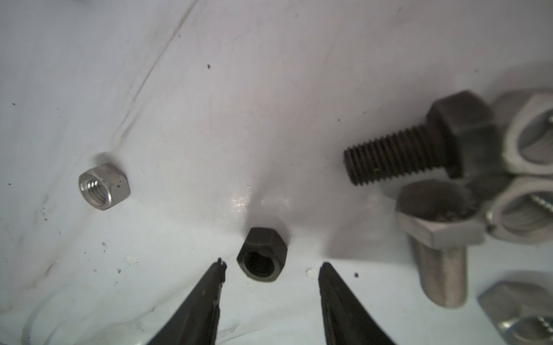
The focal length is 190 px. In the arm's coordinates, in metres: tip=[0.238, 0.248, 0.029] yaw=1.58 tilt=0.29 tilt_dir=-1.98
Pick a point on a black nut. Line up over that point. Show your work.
Black nut: at (261, 254)
Where the gripper would land: (270, 265)
Error right in the image ~ -0.004 m
Error up in the image ~ 0.006 m
Image right, in the arm's axes = (cos(yaw), sin(yaw)) = (cos(1.58), sin(1.58)) = (-0.009, 1.000)
Image up, in the arm's axes = (-sin(yaw), cos(yaw)) = (-1.000, -0.009)
Move = error right * image right + error up * image up = -0.004 * (-0.009, 1.000) + 0.006 * (-1.000, -0.009) = (-0.006, -0.004) m
Target = tip + move = (0.238, 0.248) + (-0.006, -0.004) = (0.232, 0.244) m
Length of the move = sqrt((-0.006)**2 + (-0.004)**2) = 0.007 m
Lined up to begin with (within 0.02 m)? 0.007 < 0.02, so yes
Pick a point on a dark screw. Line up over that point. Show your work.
Dark screw: at (419, 146)
Where the gripper would land: (270, 265)
Error right in the image ~ 0.050 m
Error up in the image ~ 0.064 m
Image right, in the arm's axes = (cos(yaw), sin(yaw)) = (cos(1.58), sin(1.58)) = (-0.009, 1.000)
Image up, in the arm's axes = (-sin(yaw), cos(yaw)) = (-1.000, -0.009)
Move = error right * image right + error up * image up = 0.050 * (-0.009, 1.000) + 0.064 * (-1.000, -0.009) = (-0.064, 0.049) m
Target = tip + move = (0.238, 0.248) + (-0.064, 0.049) = (0.174, 0.297) m
Length of the move = sqrt((-0.064)**2 + 0.049**2) = 0.081 m
Lined up to begin with (within 0.02 m)? 0.081 >= 0.02, so no
